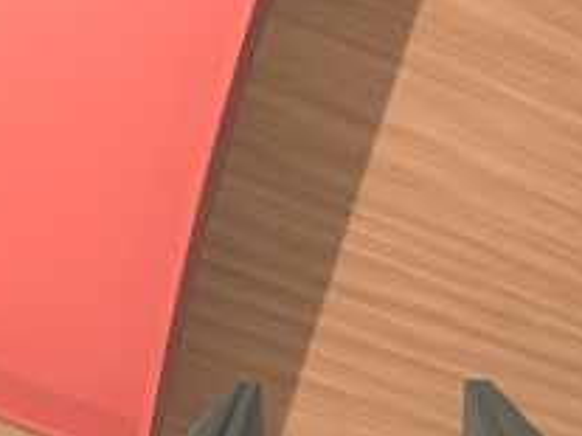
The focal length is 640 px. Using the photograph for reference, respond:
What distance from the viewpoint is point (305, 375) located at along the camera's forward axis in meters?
0.137

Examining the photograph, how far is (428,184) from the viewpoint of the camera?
0.124m

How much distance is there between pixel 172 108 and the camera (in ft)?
0.404

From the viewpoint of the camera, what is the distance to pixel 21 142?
0.421ft

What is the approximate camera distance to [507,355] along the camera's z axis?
13.1 cm

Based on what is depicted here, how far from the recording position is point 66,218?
131 mm

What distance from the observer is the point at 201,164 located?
0.111m
